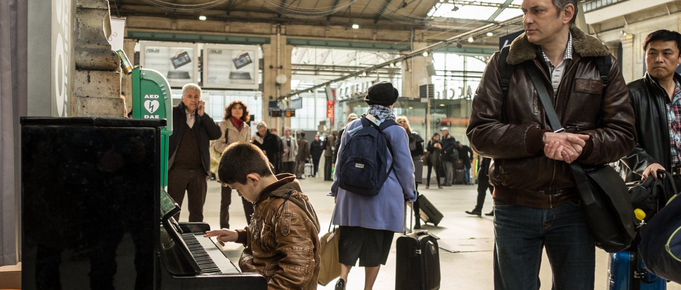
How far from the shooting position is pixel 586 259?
2.30 m

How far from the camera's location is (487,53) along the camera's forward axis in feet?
88.7

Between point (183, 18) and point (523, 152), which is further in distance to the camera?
point (183, 18)

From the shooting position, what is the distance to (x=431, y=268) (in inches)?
169

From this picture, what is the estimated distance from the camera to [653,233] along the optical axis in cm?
160

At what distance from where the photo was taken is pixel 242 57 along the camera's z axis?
20.9 m

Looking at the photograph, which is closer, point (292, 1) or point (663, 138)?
point (663, 138)

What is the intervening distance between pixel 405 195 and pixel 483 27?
1288cm

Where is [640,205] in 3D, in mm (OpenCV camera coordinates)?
(1368, 277, 2729)

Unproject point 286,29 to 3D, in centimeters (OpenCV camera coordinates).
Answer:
(-221, -472, 2432)

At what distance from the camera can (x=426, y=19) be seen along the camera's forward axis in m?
24.6

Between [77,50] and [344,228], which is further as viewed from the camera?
[344,228]

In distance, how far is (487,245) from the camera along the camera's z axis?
6943 millimetres

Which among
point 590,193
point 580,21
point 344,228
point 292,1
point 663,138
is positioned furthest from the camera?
point 292,1

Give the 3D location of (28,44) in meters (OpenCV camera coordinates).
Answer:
(-1.24, -0.40, 2.34)

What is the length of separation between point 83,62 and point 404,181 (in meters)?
2.34

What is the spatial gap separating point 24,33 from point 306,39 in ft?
74.2

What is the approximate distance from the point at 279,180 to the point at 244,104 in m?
5.14

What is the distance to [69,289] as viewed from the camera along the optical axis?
1.74 meters

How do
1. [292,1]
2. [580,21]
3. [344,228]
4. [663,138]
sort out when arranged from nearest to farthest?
[663,138]
[344,228]
[580,21]
[292,1]

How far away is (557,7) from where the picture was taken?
229cm

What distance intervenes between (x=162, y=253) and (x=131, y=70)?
104 inches

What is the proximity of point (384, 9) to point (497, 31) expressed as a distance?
6.28m
